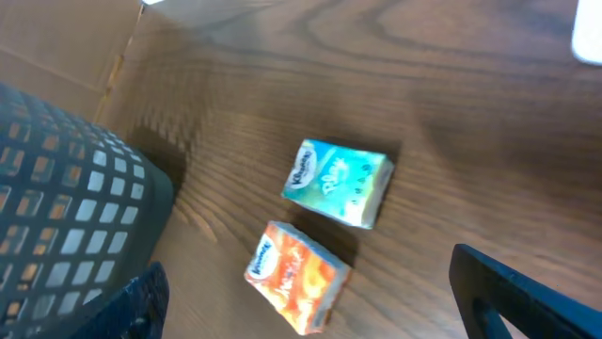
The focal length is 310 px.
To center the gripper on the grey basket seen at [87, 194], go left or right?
Left

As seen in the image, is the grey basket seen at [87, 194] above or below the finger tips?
Above

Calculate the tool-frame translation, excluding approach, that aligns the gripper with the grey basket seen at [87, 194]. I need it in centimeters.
21.0 centimeters left, 7.7 centimeters down

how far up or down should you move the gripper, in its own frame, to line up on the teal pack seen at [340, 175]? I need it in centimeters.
2.5 centimeters down

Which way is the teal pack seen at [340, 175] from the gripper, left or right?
Right

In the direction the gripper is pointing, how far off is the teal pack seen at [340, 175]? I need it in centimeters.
12.5 centimeters

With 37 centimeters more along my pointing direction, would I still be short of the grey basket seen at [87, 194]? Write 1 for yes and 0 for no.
0

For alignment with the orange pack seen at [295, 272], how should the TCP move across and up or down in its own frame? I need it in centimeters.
0.2 centimeters left, 9.0 centimeters down

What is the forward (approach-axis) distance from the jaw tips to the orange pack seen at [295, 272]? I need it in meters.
0.099 meters

